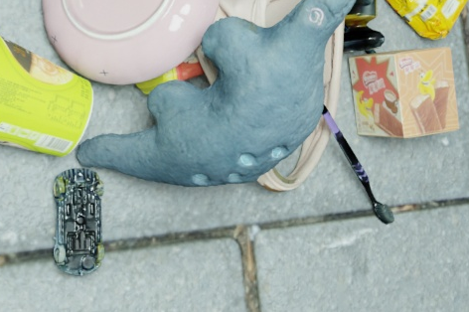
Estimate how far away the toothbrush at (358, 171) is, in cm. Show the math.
Edges: (323, 116), (390, 224)
Real size across the view ≈ 14.2 cm
Apparent size = √((390 − 323)² + (224 − 116)²) = 127 px
Focal length ≈ 910 px
Depth = focal length × real size ÷ apparent size = 910 × 14.2 ÷ 127 = 101.7 cm
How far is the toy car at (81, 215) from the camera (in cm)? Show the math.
Edges: (78, 167), (78, 275)
Real size across the view ≈ 10.8 cm
Apparent size = 275 − 167 = 108 px
Depth = focal length × real size ÷ apparent size = 910 × 10.8 ÷ 108 = 91.0 cm
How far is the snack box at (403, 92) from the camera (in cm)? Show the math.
Edges: (353, 99), (454, 88)
Real size across the view ≈ 11.6 cm
Apparent size = √((454 − 353)² + (99 − 88)²) = 102 px
Depth = focal length × real size ÷ apparent size = 910 × 11.6 ÷ 102 = 103.5 cm
